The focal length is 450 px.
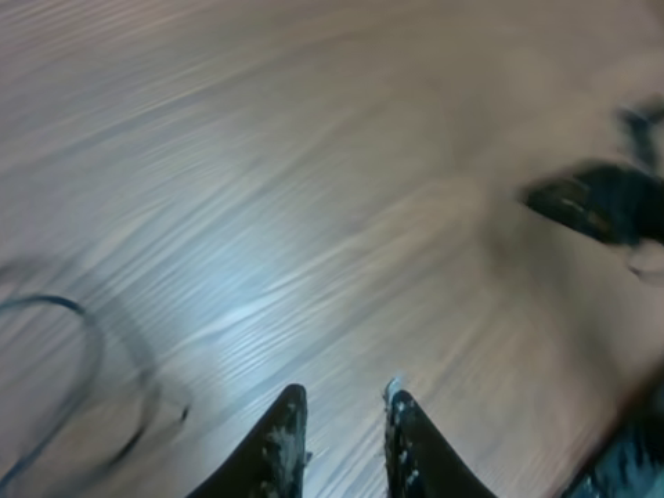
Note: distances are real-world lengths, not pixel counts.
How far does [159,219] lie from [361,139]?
239mm

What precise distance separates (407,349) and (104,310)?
296 millimetres

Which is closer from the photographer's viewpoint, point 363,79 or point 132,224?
point 132,224

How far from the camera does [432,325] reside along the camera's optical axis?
494mm

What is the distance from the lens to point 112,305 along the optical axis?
0.41 metres

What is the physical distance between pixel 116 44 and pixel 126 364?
31.8cm

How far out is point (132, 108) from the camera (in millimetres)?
454

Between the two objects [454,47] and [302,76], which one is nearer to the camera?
[302,76]

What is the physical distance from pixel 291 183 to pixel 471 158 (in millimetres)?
239

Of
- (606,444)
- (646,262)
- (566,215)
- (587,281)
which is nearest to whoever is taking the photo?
(566,215)

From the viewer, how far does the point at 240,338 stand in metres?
0.43

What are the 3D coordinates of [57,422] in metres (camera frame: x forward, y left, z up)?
(0.373, 0.223, -0.142)

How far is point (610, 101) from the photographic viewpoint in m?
0.68

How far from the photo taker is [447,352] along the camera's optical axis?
492 millimetres

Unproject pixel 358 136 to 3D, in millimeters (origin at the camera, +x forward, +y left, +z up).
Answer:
(524, -32, 131)

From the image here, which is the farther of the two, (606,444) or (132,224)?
(606,444)

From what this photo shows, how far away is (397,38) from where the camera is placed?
1.899 feet

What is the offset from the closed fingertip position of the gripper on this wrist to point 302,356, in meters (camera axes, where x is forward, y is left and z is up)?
(0.349, 0.032, -0.071)

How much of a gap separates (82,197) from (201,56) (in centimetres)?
19.6

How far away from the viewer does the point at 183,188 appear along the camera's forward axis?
0.45 metres

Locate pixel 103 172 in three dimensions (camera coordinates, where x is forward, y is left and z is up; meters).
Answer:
(0.431, 0.215, 0.072)

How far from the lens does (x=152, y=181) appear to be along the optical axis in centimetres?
44.3

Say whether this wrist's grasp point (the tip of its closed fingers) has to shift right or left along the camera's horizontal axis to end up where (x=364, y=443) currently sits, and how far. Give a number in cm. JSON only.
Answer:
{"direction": "right", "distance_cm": 2.9}

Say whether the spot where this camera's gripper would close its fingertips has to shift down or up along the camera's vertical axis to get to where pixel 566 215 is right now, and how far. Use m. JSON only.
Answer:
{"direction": "up", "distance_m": 0.066}

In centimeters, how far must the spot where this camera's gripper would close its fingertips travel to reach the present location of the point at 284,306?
36.0

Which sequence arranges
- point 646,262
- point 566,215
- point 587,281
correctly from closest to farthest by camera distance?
point 566,215
point 587,281
point 646,262

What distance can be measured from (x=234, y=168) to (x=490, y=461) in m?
0.41
